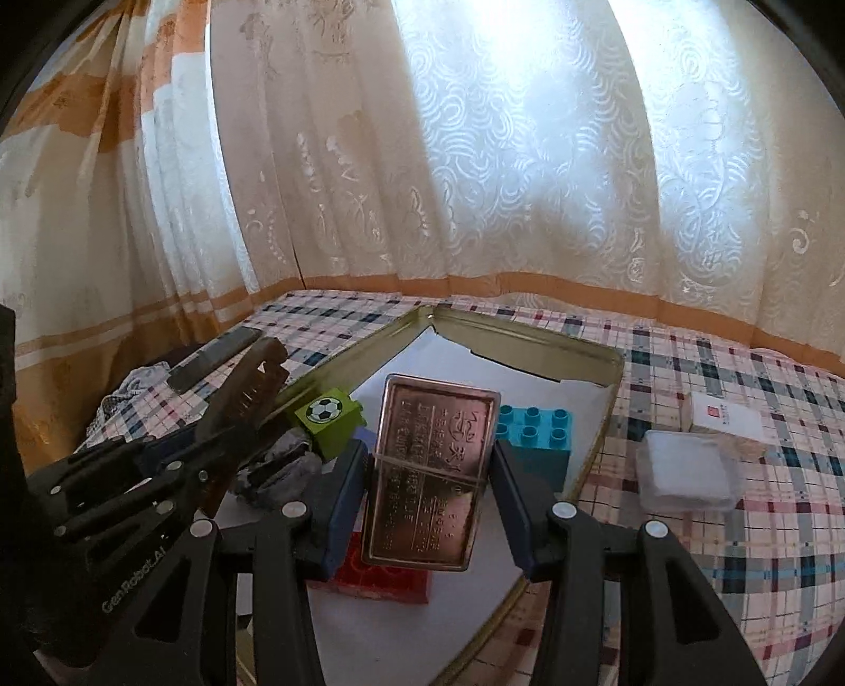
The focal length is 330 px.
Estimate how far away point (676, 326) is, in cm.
31.1
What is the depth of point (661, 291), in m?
0.308
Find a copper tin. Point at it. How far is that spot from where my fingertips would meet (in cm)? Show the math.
Where the fingertips would meet: at (429, 453), depth ~ 12.9 cm
Copper tin: at (435, 427), depth ~ 11.3 cm
Ahead = object depth - fingertip depth = 11.3 - 12.9 = -1.6 cm
Right of the fingertips ~ 0.2 cm
Down from the fingertips ~ -1.4 cm
Straight-line distance = sqrt(ahead**2 + right**2 + down**2) = sqrt((-1.6)**2 + 0.2**2 + (-1.4)**2) = 2.1 cm
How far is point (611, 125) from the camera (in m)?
0.219
